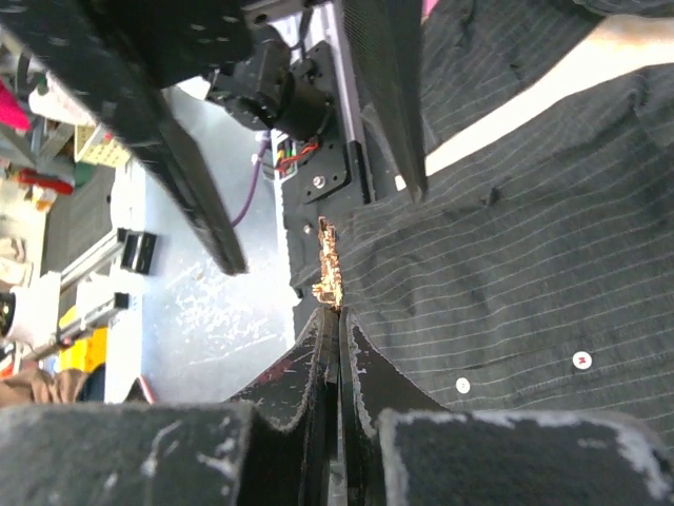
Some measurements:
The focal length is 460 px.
Tell me the distance between the camera and the surface at x=68, y=275. Use cm. No need to be exact. Number only.
Answer:
93
What's the distance from my viewpoint to the surface at x=20, y=268, in cm? No need to be exact. Number only.
Answer:
340
Distance of the surface at x=181, y=311 from the lens, in cm? No need to be exact. Number only.
Answer:
67
Which sits closer to the camera, the surface at x=387, y=368 or the surface at x=341, y=109, in this frame?
Answer:
surface at x=387, y=368
